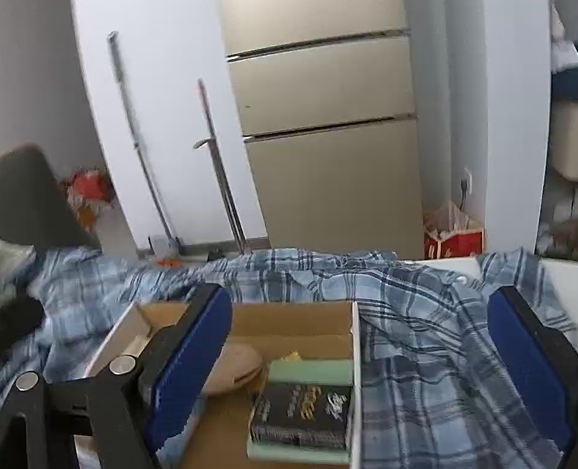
Q: Estimate the real-world distance between pixel (97, 200) and pixel (279, 128). I need it in inches. Return JSON.
A: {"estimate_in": 91}
Q: Pick the farther one: pixel (419, 46) or pixel (279, 128). Return JSON.
A: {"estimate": "pixel (419, 46)"}
Q: Please report the distance between the lens and pixel (97, 200). I need it in inches. Return JSON.
A: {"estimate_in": 109}
Q: Find the real distance, not the image one, between pixel (419, 46) and pixel (483, 350). I need it in inches. Return JSON.
A: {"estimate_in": 56}
Q: Which of these two is further from the camera: pixel (483, 350), pixel (233, 270)? Return JSON.
A: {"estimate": "pixel (233, 270)"}
